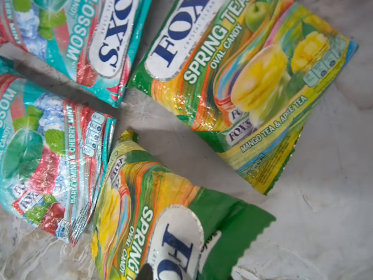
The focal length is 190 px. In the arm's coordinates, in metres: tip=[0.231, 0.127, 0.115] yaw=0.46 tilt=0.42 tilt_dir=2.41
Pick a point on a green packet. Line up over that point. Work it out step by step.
Green packet: at (141, 220)
Spot straight below the gripper: (197, 209)
Gap right in the image ~ -0.027 m
Gap up in the image ~ 0.018 m (measured parallel to the ground, though from here the point appears below the landing spot)
Image right, in the arm's axes = (cos(yaw), sin(yaw)) = (cos(0.46), sin(0.46)) = (0.896, 0.444)
Image up, in the arm's axes = (-sin(yaw), cos(yaw)) = (-0.444, 0.896)
Move = gap right * image right + gap up * image up = -0.027 * (0.896, 0.444) + 0.018 * (-0.444, 0.896) = (-0.032, 0.004) m
New position = tip + move = (0.231, 0.127) + (-0.032, 0.004) = (0.199, 0.131) m
Distance to move = sqrt((-0.032)**2 + 0.004**2) = 0.032 m
Lined up to begin with (within 0.02 m)? 0.032 >= 0.02, so no
